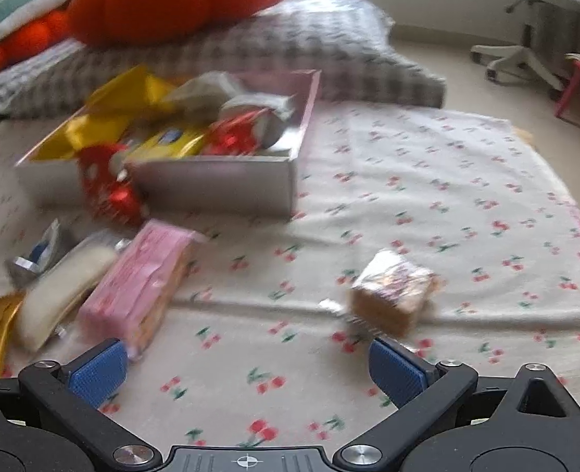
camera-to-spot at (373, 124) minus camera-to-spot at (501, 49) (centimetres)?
-114.1 centimetres
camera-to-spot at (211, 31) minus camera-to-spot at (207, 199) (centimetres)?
20.3 centimetres
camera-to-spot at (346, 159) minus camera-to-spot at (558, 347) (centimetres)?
15.5 centimetres
